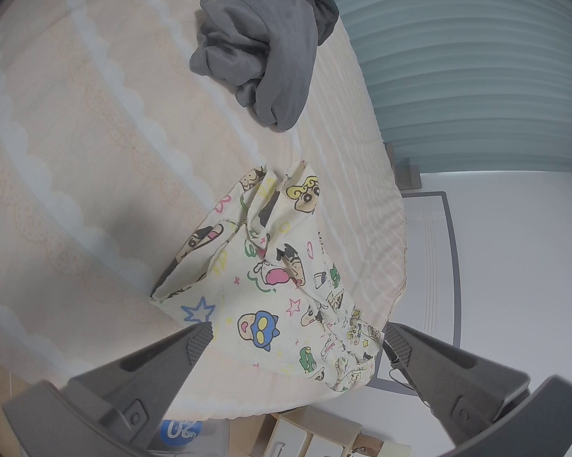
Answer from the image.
For my depth test, please say which of the point at (273, 368) and the point at (149, 209) is the farther object. Answer in a sentence.
Answer: The point at (273, 368) is the more distant one.
Between the point at (389, 86) and the point at (333, 308), how far is it? Tell me briefly.
Answer: Looks like 158.6 cm.
the depth at the point at (262, 285)? Answer in a sentence.
Answer: It's 18.0 cm away.
Which sits closer to the camera, the point at (333, 308) or the point at (389, 86), in this frame? Tell me briefly.
Answer: Closer: the point at (333, 308)
How far apart, point to point, are the point at (416, 206) and the point at (262, 285)? Tell me briefly.
Answer: Straight line: 157.4 cm.
Find the distance between the point at (273, 368) and the point at (149, 209). Tell me briefly.
Answer: roughly 19.6 cm
Guess how far the point at (388, 110) is from the lens. Answer in a sentence.
Answer: That's 122.1 cm.
Looking at this photo, what's the depth of the point at (416, 206)? Tell me briefly.
Answer: 129.4 cm or so.
